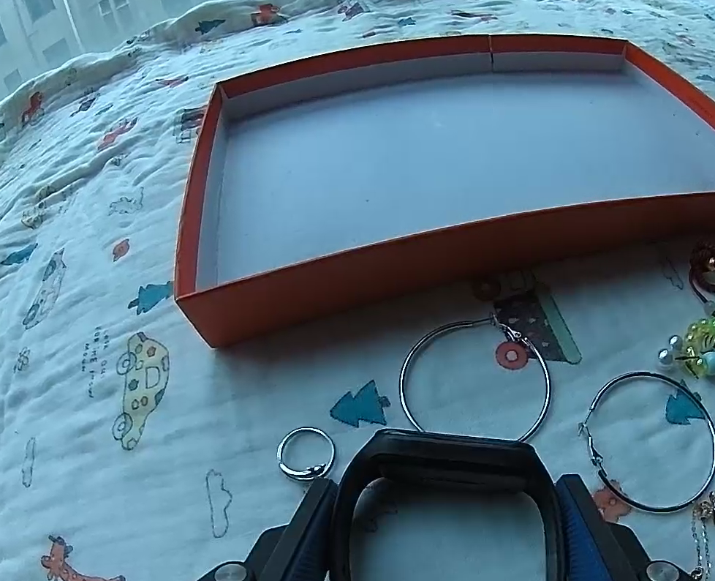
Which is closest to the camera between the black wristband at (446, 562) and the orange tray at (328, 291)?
the black wristband

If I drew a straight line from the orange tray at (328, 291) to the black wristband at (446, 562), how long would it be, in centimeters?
9 centimeters

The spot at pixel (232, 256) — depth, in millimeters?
193 millimeters

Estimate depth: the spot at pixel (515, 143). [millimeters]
219 millimeters

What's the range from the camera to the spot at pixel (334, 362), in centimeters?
15 centimeters

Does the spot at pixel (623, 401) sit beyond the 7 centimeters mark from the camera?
yes

